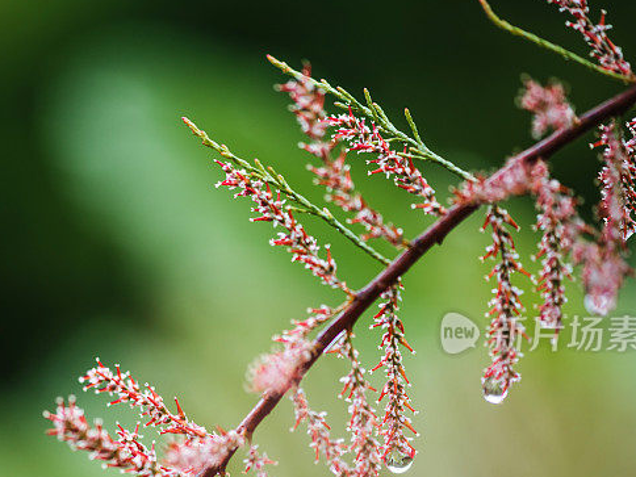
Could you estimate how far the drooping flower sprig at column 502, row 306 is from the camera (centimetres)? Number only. 22
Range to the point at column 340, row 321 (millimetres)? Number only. 213
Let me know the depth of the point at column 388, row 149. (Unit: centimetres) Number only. 23
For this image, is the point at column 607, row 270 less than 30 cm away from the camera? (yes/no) Yes.
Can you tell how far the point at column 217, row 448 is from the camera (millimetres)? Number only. 209
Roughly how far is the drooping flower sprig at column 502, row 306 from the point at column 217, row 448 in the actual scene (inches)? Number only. 2
